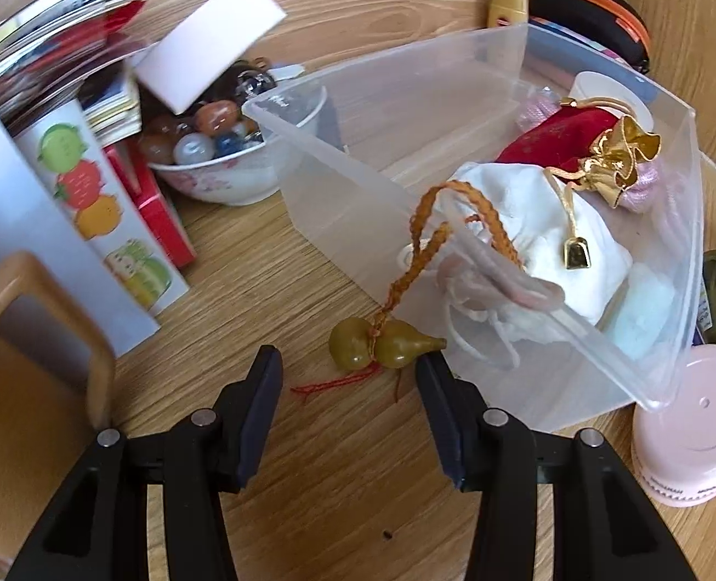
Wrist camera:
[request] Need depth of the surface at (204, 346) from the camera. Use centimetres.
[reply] about 13.4 cm
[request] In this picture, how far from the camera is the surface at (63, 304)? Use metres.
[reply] about 0.065 m
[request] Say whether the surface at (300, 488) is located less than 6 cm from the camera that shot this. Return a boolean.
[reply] false
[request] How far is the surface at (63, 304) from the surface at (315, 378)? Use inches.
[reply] about 3.6 in
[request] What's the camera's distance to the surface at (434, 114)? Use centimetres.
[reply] about 18.7 cm
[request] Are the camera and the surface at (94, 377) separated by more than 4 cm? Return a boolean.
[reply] true
